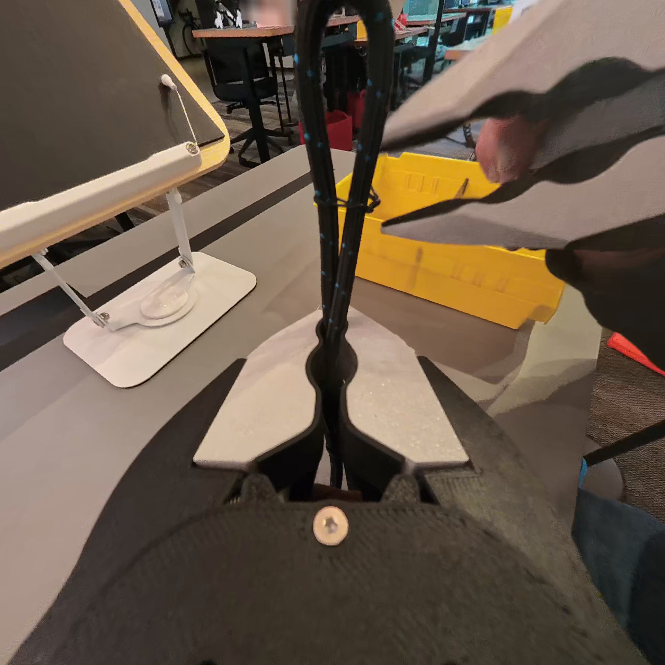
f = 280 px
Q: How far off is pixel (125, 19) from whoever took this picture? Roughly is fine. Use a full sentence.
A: The camera sees pixel (125, 19) at a depth of 0.29 m.
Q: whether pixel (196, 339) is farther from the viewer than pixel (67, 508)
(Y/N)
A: Y
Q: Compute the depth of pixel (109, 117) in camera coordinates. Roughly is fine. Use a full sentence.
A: Looking through the camera, pixel (109, 117) is about 0.27 m away.
